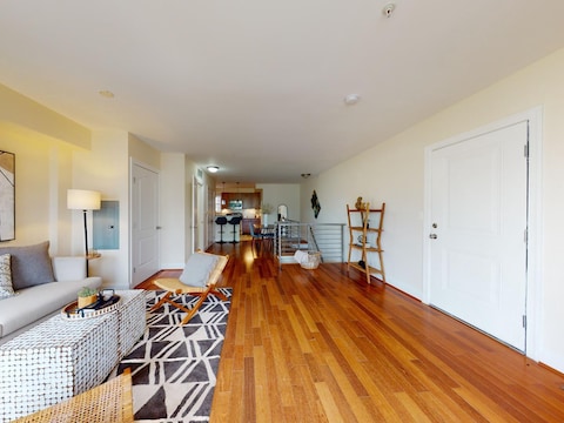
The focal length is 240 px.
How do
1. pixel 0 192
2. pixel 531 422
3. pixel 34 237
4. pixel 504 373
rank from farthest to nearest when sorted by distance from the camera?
pixel 34 237
pixel 0 192
pixel 504 373
pixel 531 422

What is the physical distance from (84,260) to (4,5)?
2451mm

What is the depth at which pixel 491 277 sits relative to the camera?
8.50 feet

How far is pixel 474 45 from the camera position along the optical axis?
1889mm

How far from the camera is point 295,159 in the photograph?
561 cm

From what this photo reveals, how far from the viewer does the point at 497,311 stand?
8.30ft

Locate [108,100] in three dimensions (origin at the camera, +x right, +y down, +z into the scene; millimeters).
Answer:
(-1923, -1221, 2487)

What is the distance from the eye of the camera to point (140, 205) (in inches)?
158

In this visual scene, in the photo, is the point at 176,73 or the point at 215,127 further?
the point at 215,127

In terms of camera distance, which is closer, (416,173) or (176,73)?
(176,73)

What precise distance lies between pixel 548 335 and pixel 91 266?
5.27m

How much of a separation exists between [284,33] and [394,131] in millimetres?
2725

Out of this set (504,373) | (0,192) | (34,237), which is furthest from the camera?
(34,237)

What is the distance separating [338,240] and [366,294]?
2.84 meters

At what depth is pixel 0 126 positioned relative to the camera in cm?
247

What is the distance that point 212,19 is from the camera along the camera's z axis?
150cm

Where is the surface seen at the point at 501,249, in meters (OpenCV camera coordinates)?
(2.08, 0.37, 2.50)

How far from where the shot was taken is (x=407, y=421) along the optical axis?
1.52 metres

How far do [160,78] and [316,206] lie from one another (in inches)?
262

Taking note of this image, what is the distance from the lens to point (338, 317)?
286 cm

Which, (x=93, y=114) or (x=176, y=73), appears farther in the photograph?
(x=93, y=114)

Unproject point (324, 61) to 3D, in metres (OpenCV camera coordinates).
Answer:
(0.33, -1.21, 1.98)

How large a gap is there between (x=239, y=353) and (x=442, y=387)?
1543 mm
